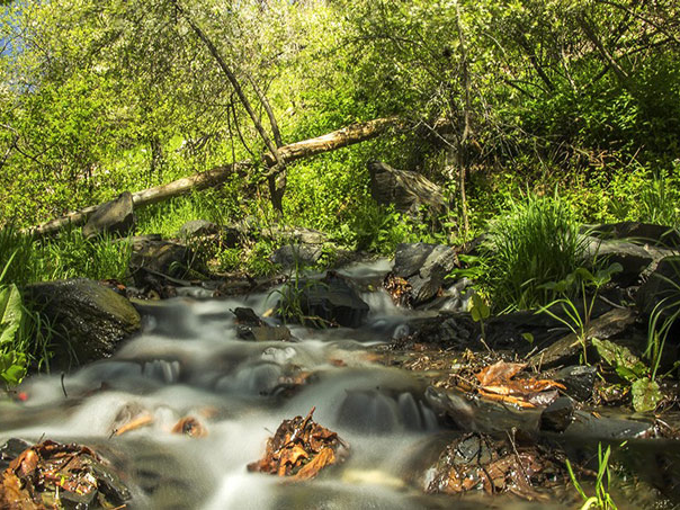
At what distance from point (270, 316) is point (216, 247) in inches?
104

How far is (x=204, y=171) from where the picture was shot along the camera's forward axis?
10.2 metres

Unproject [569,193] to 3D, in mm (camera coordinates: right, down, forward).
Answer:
(3358, -909, 9090)

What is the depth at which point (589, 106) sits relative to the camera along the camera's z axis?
9779 millimetres

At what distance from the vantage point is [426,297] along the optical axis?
22.1ft

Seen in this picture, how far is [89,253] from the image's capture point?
7.25 metres

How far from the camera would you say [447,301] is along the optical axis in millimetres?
6658

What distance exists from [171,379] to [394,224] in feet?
17.6

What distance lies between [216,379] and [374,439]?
1.40 meters

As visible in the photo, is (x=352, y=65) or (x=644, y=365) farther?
(x=352, y=65)

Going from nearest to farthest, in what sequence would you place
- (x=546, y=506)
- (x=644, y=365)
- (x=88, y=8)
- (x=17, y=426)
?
(x=546, y=506) → (x=17, y=426) → (x=644, y=365) → (x=88, y=8)

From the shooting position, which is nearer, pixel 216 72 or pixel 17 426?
pixel 17 426

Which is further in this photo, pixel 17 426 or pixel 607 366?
pixel 607 366

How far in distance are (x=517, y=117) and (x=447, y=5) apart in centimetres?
255

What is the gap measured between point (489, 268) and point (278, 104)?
10.5 metres

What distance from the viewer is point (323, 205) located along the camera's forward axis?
1093 cm

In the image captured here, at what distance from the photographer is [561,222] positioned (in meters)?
5.58

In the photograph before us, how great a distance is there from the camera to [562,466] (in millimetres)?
2909

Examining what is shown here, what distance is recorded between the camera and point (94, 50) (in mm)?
10005

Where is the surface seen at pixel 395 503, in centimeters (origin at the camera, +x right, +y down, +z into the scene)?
(25, 113, 278)

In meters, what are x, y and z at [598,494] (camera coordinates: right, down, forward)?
(0.99, 0.92, 2.38)

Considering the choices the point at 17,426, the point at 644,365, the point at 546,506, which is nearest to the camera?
the point at 546,506

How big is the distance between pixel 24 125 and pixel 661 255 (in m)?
8.97
